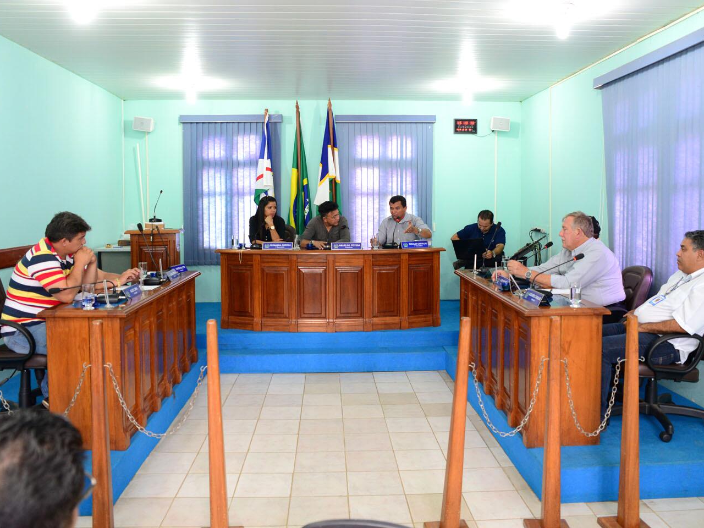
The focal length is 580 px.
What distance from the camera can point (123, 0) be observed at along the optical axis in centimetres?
413

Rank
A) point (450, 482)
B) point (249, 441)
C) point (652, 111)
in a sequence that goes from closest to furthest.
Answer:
point (450, 482) → point (249, 441) → point (652, 111)

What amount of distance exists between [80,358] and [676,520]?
126 inches

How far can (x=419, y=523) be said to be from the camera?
2847mm

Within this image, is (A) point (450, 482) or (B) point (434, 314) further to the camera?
(B) point (434, 314)

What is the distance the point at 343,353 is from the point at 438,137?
393 cm

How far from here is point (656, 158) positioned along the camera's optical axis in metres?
4.70

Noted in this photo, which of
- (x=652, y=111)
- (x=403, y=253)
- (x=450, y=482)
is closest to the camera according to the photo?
(x=450, y=482)

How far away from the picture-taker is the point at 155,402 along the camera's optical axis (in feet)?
12.9

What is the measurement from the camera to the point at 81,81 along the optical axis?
658 centimetres

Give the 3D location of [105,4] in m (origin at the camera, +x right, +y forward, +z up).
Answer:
(-1.81, 4.22, 1.90)

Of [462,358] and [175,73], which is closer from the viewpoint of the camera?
[462,358]

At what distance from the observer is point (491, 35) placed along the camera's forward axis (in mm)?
5018

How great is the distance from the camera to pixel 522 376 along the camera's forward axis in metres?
3.52

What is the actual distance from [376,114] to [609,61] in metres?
3.21

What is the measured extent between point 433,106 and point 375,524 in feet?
24.2

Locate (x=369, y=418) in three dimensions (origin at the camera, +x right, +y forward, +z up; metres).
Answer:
(0.13, 4.31, -1.16)

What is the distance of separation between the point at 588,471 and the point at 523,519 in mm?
479

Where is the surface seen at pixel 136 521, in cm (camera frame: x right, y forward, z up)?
(-107, 285, -128)

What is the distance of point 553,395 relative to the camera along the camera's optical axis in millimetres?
2717

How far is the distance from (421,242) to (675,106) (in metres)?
2.51

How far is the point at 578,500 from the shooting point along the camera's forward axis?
3.06 m

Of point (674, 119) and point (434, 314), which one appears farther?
point (434, 314)
